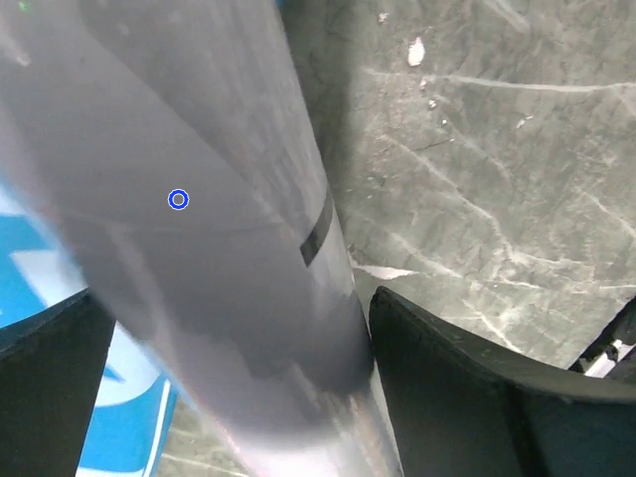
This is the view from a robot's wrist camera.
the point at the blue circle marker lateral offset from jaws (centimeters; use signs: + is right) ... -1.3
